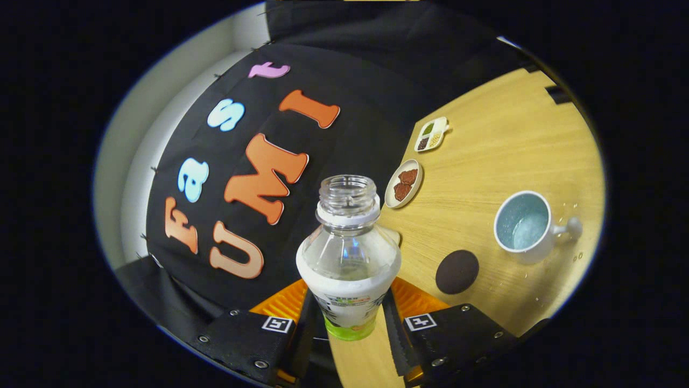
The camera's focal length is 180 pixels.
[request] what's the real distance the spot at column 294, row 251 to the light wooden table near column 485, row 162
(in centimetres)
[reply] 72.1 cm
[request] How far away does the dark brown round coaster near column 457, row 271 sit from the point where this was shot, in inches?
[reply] 10.2 in
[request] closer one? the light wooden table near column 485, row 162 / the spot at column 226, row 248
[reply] the light wooden table near column 485, row 162
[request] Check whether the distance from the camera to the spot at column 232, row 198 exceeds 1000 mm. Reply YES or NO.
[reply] NO
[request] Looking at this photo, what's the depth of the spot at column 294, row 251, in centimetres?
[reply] 66.4 cm
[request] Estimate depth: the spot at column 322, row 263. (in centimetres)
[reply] 8.5 cm
